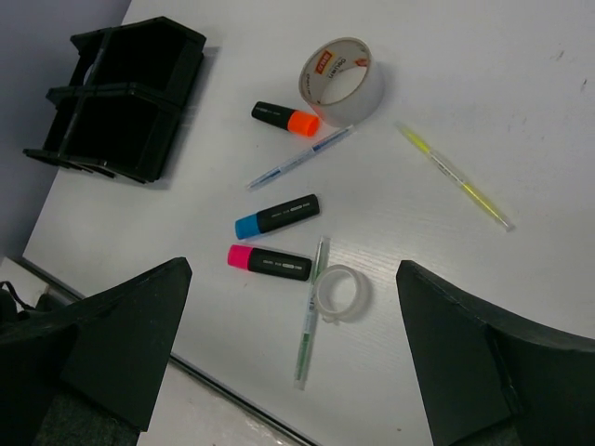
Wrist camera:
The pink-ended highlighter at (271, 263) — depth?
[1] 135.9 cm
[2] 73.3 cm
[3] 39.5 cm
3
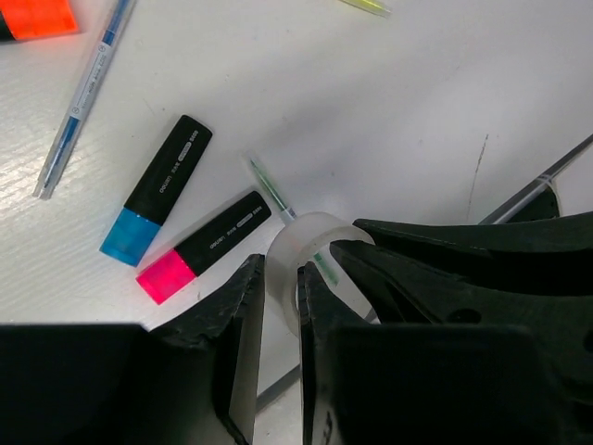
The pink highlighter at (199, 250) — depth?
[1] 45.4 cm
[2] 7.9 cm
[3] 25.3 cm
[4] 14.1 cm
3
